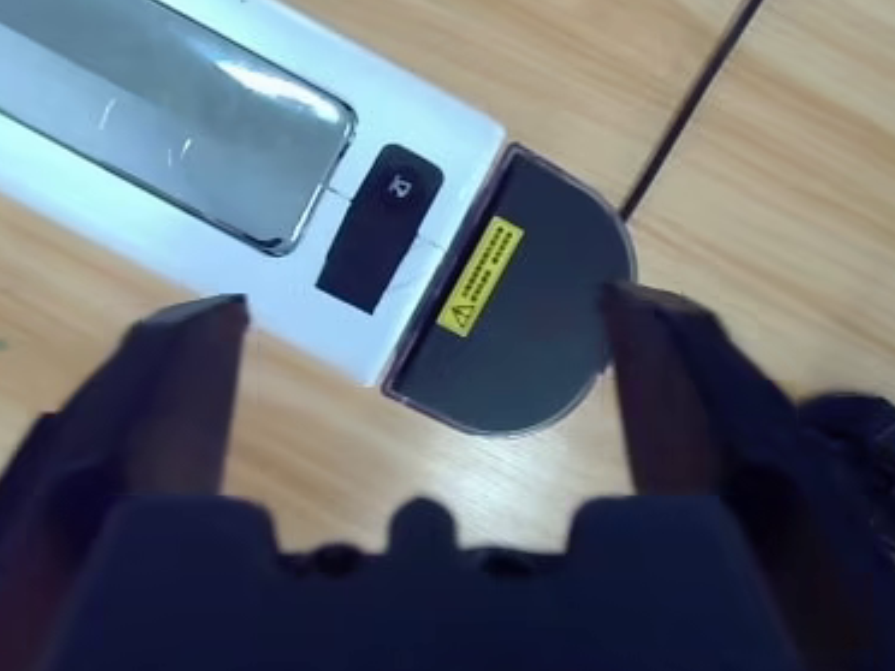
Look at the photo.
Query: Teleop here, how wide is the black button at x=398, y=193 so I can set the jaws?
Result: ~2.0 centimeters
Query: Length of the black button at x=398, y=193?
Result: ~4.7 centimeters
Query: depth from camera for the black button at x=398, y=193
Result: ~20.5 centimeters
